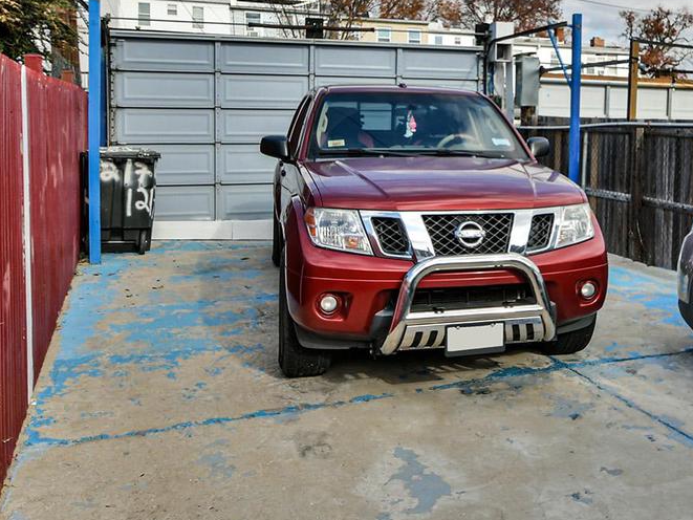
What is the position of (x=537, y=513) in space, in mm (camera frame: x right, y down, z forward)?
(756, 972, 3082)

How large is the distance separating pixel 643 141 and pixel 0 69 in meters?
6.23

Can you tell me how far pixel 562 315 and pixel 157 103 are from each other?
736cm

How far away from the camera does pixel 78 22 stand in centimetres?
1291

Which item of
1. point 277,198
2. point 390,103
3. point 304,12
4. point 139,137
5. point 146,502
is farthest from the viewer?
point 304,12

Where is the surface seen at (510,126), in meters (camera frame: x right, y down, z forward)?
(1.18, -0.96, 5.33)

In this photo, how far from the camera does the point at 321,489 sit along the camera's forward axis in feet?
11.1

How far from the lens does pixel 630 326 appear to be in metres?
5.51

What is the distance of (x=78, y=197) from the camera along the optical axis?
8254 millimetres

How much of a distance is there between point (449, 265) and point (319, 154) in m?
1.64

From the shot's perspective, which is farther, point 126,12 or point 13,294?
point 126,12

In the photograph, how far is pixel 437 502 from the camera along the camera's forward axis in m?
3.22

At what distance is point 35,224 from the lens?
461 cm

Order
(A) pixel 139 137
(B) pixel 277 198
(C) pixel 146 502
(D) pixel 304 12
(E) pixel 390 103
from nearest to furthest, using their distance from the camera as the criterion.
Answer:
(C) pixel 146 502, (E) pixel 390 103, (B) pixel 277 198, (A) pixel 139 137, (D) pixel 304 12

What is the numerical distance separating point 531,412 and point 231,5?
24538mm

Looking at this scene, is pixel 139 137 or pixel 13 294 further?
pixel 139 137

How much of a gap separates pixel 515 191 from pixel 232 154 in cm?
681

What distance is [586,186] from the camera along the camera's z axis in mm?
8836

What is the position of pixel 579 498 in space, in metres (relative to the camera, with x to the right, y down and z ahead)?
(0.95, 0.95, 3.17)

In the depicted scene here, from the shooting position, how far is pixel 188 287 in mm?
7178

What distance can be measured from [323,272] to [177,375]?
1.40 m

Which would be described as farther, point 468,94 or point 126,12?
point 126,12

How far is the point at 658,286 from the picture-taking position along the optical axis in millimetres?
6753
